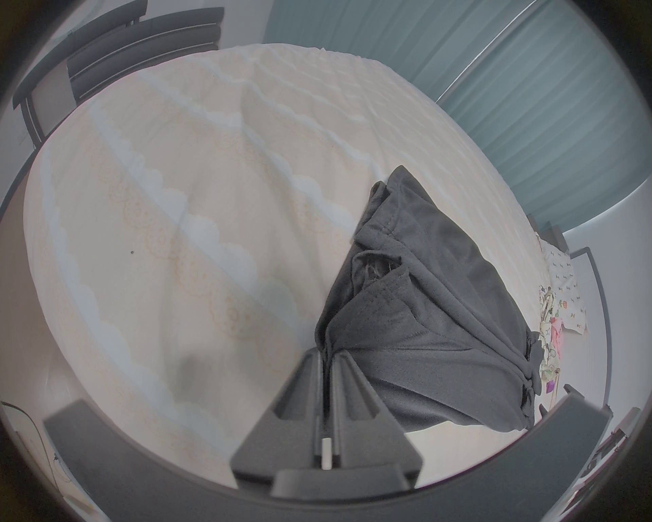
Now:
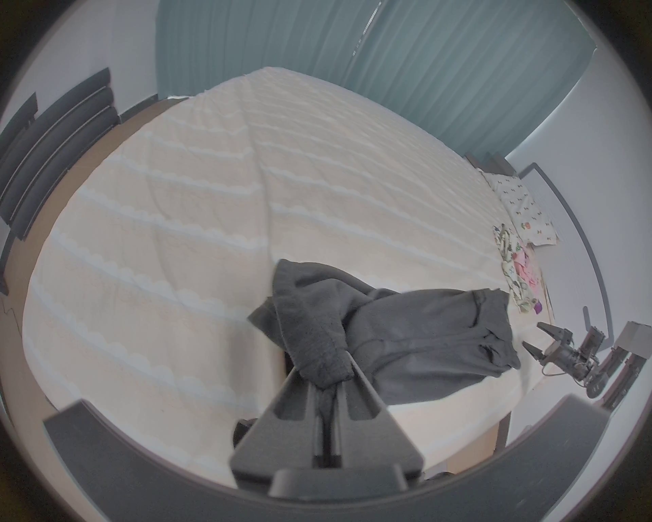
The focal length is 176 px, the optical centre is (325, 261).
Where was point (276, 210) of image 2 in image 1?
[387, 145]
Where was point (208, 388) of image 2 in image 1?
[243, 260]
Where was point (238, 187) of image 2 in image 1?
[353, 114]
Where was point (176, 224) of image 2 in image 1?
[285, 106]
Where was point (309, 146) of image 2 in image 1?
[414, 125]
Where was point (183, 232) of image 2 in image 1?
[291, 113]
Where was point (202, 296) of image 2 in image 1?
[295, 161]
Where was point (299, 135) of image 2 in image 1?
[406, 114]
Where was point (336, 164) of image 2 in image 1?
[436, 149]
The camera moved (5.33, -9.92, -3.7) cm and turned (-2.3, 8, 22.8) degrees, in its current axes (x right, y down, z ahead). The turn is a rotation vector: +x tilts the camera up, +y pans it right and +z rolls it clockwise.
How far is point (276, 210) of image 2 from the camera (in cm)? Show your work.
Same point in image 1: (387, 145)
Lens distortion: too large to triangulate
Estimated depth ~ 22.7 cm
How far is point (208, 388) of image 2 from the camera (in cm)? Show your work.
Same point in image 1: (243, 260)
Lens distortion: too large to triangulate
Estimated depth ~ 11.8 cm
